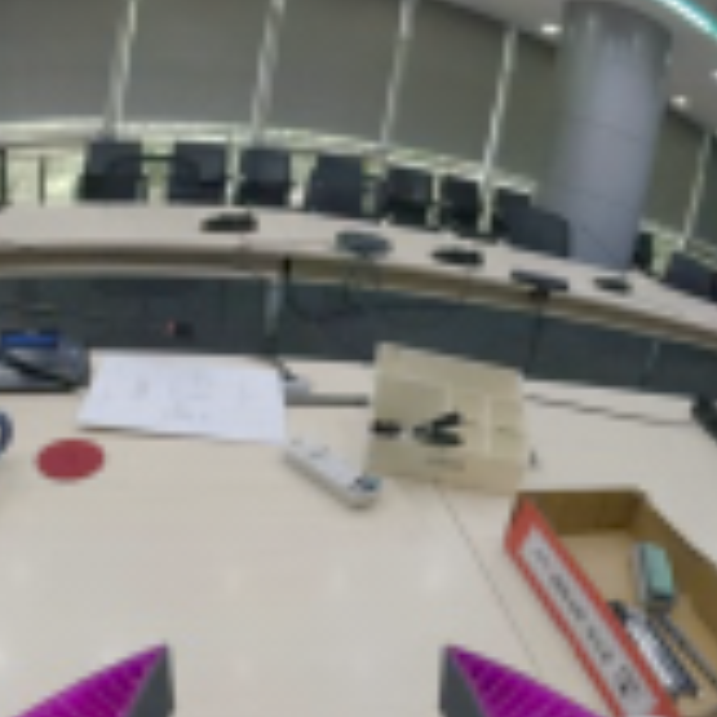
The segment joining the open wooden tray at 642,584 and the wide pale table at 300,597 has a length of 0.41 m.
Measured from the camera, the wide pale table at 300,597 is 0.51 m away.
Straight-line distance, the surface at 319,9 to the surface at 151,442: 5.47 m.
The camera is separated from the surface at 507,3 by 4.78 m.
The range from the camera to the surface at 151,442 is 0.71 m.
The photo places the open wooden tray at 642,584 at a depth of 0.58 m.
